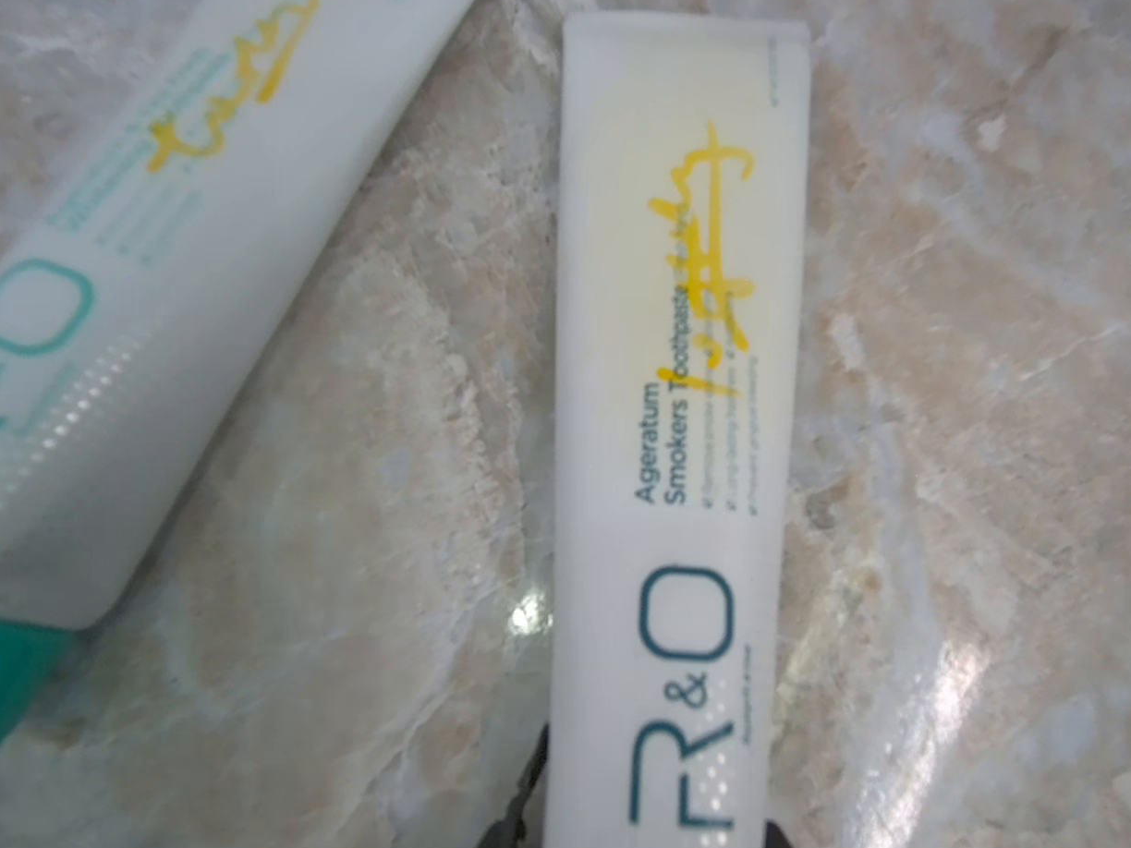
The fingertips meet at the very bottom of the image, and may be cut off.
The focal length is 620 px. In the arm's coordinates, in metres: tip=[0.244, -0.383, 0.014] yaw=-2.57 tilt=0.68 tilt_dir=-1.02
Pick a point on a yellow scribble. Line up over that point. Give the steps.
Yellow scribble: pixel (257, 82)
Where the gripper would land: (640, 827)
Offset right in the image ≈ -0.062 m
Offset up in the image ≈ 0.111 m
Image right, in the arm's axes = (cos(yaw), sin(yaw)) = (cos(-2.57), sin(-2.57)) = (-0.841, -0.541)
Image up, in the arm's axes = (-sin(yaw), cos(yaw)) = (0.541, -0.841)
Move = offset right × image right + offset up × image up = -0.062 × (-0.841, -0.541) + 0.111 × (0.541, -0.841) = (0.112, -0.060) m
Target = tip + move = (0.244, -0.383) + (0.112, -0.060) = (0.356, -0.443) m
Length of the move = √(0.112² + (-0.060)²) = 0.127 m
Lined up before the move (within 0.02 m)? 0.127 ≥ 0.02, so no
